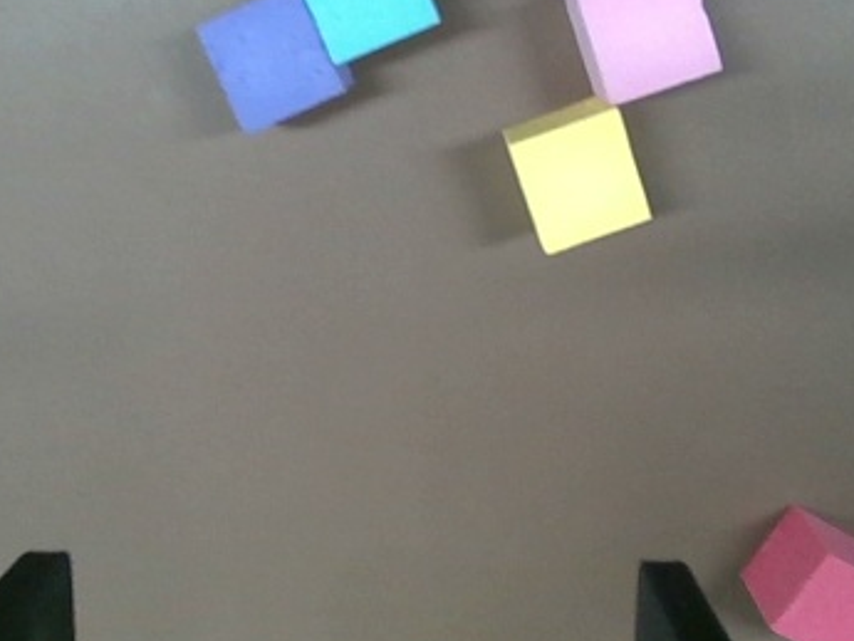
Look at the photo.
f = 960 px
Prompt: The matte yellow foam cube at pixel column 575, row 164 never gets reached by a sideways scan starting at the image centre if the scan goes which way, left or right?
(1) left
(2) right
Response: (1) left

Prompt: If a text caption were centered exactly between the matte yellow foam cube at pixel column 575, row 164 and the pink block at pixel column 823, row 590, on which side of the caption would the matte yellow foam cube at pixel column 575, row 164 be: left or right?
(1) right
(2) left
Response: (2) left

Prompt: If this image were a map with north pointing up, which of the pink block at pixel column 823, row 590 or the matte yellow foam cube at pixel column 575, row 164 would lie further north?
(1) the pink block
(2) the matte yellow foam cube
Response: (2) the matte yellow foam cube

Prompt: Suppose a fan blew on the pink block at pixel column 823, row 590 from the side that faces the centre of the picture. Which way would it get pushed, left or right?
(1) left
(2) right
Response: (2) right

